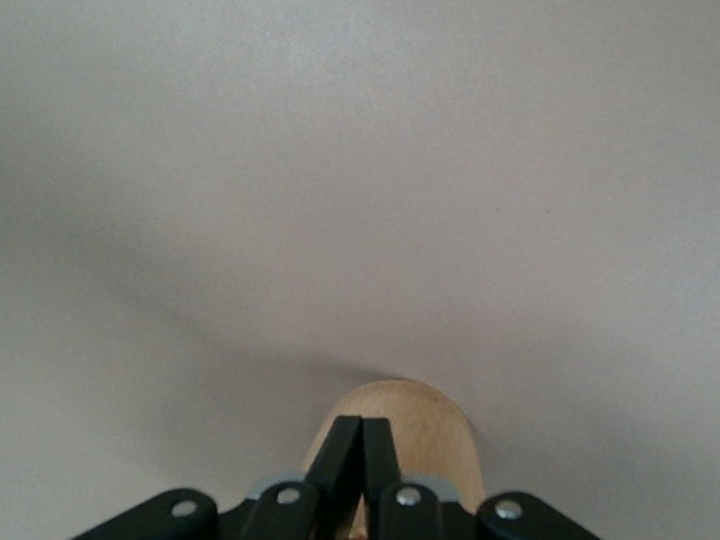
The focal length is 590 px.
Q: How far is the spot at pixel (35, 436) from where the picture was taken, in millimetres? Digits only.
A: 315
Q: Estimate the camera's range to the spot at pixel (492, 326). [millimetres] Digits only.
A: 278
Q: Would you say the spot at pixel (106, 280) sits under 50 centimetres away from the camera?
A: Yes
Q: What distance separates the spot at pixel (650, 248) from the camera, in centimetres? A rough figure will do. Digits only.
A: 26
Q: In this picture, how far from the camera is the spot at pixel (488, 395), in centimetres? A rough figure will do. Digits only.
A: 28
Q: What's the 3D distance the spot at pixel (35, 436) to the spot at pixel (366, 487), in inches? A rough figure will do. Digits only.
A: 10
